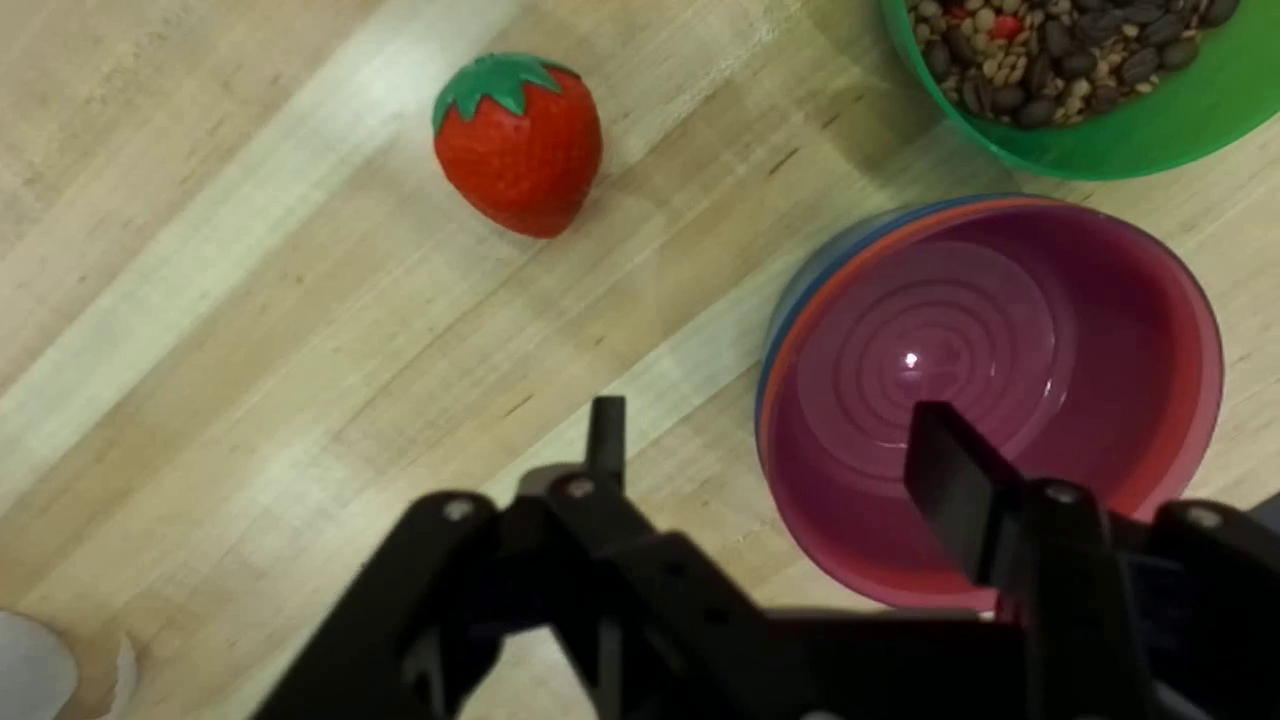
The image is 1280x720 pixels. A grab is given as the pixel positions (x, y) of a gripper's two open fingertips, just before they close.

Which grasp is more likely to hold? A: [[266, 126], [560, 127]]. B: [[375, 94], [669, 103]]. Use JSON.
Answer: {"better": "B", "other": "finger_hits_object"}

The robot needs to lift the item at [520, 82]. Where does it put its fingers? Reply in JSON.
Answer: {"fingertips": [[425, 52], [612, 229]]}

